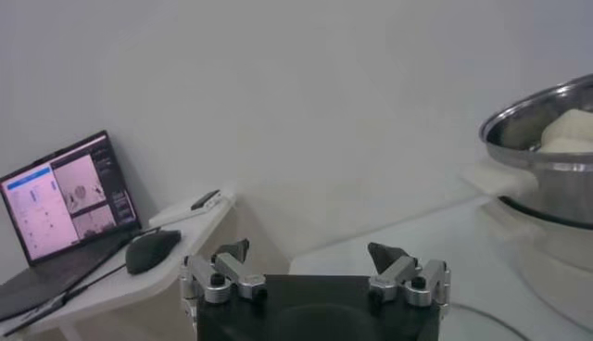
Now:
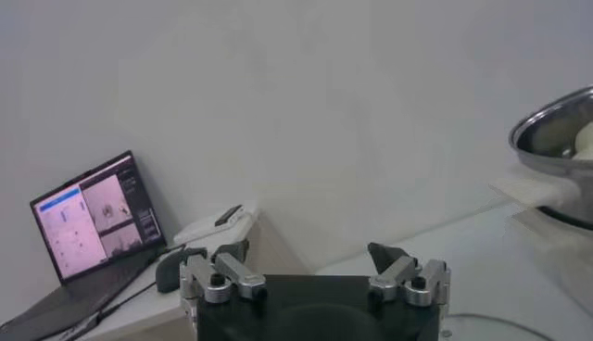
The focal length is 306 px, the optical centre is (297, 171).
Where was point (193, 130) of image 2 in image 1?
[171, 111]
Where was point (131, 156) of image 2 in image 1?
[106, 136]
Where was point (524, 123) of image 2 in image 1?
[495, 118]
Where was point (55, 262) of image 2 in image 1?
[23, 243]
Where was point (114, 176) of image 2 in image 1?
[88, 156]
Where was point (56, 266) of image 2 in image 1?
[24, 246]
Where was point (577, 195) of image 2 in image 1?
[535, 186]
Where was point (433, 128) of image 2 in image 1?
[411, 120]
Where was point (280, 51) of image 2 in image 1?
[263, 35]
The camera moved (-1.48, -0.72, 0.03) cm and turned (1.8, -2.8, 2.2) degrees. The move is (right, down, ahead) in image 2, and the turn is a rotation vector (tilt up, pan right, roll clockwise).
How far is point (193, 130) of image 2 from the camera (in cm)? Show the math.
Match in image 1: (171, 111)
Lens distortion: small
Without the rotation = (171, 111) rotated by (-1.8, 2.8, -2.2) degrees = (187, 126)
Disparity in x = 187 - 193 = -6 px, too small to triangulate
Depth ≈ 70.7 cm
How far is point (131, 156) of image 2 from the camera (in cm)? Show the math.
Match in image 1: (106, 136)
Lens distortion: small
Without the rotation = (106, 136) rotated by (-1.8, 2.8, -2.2) degrees = (126, 153)
Disparity in x = 126 - 131 = -5 px, too small to triangulate
Depth ≈ 72.5 cm
